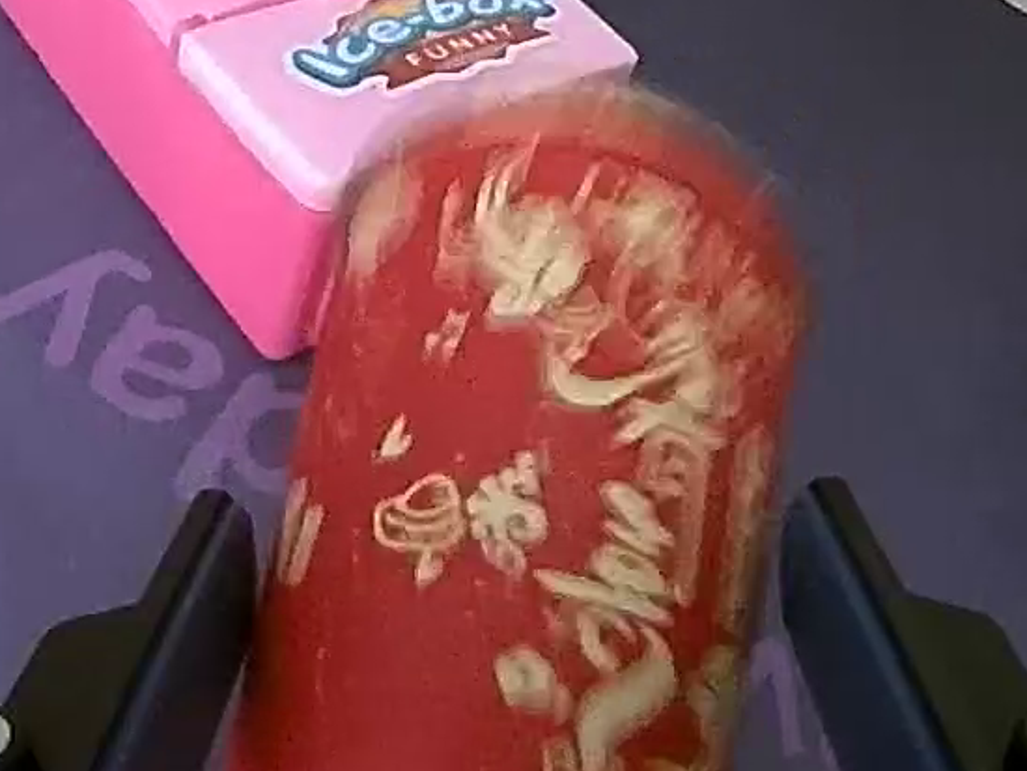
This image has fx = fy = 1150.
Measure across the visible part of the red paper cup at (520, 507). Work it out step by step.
Actual size ≈ 4.9 cm
Edge pixels: (291, 461), (767, 558)
Apparent size = √((767 - 291)² + (558 - 461)²) = 486 px
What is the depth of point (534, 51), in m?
0.188
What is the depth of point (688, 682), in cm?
10.0
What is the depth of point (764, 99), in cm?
28.2
